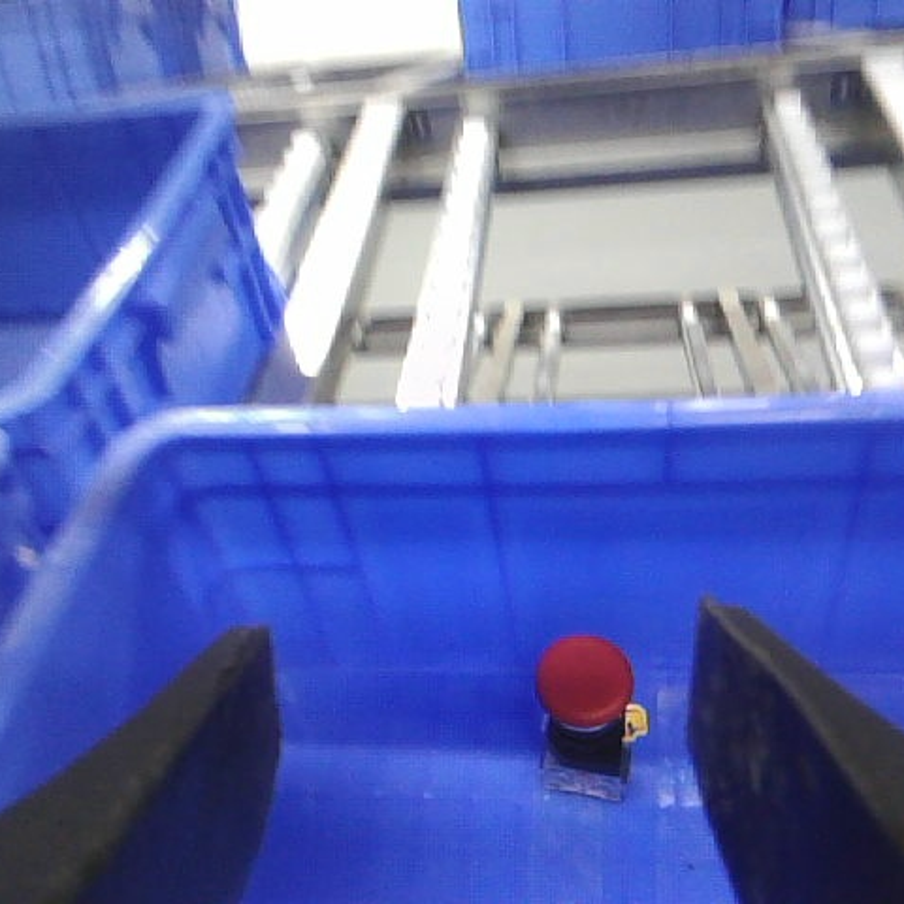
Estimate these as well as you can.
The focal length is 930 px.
1. After a 50 centimeters push forward along its pointing axis, is the end effector still shy of the blue crate located at 413,550?
no
2. Follow the gripper's pointing line: does it get within 5 centimeters of the blue crate located at 413,550?
no
3. Is the red button left or right of the gripper, and by how much? I need it in centimetres. Number only. Use signs: + is left.
-4.3
